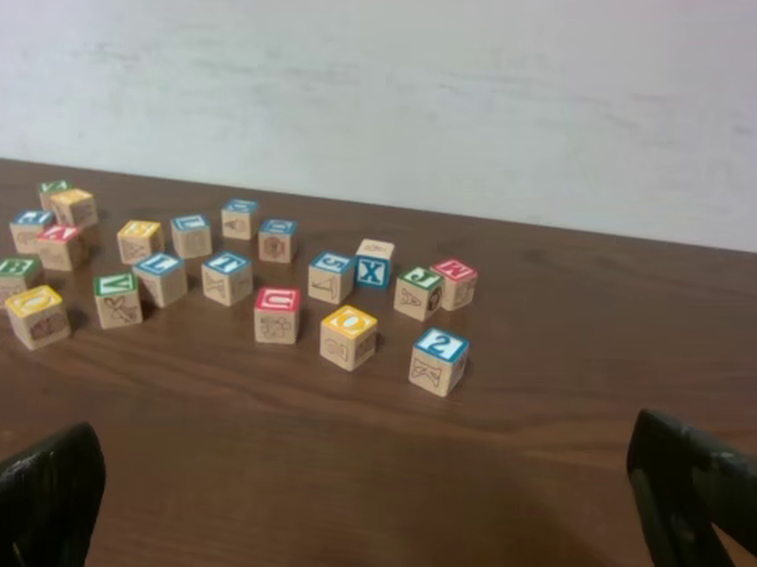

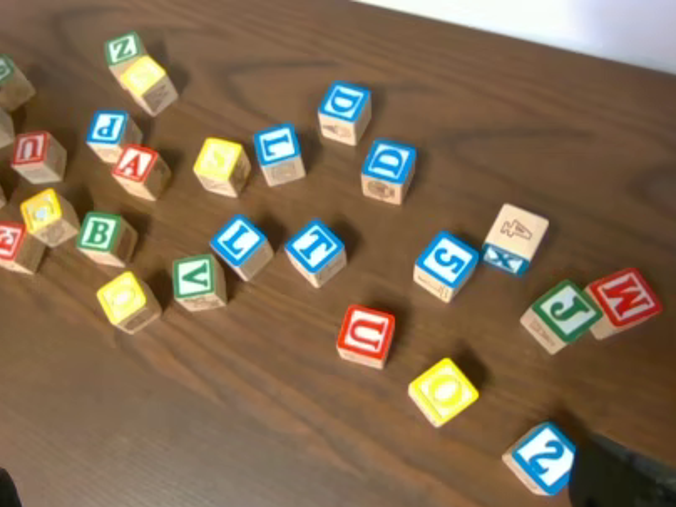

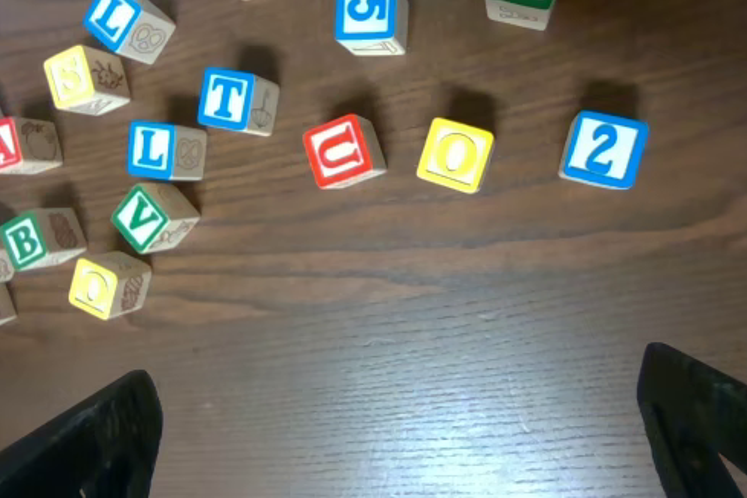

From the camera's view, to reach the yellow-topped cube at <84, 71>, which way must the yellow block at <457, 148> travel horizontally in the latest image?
left
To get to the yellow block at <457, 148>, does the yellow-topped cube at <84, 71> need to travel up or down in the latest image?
down
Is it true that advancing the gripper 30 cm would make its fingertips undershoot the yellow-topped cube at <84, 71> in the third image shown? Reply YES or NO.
NO.
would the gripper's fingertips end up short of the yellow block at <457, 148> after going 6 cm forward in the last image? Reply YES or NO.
YES.
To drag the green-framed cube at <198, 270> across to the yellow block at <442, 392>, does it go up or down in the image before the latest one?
down
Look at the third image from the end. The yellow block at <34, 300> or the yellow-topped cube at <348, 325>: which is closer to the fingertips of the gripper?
yellow-topped cube
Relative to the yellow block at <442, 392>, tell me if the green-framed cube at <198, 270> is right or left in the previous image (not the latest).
left
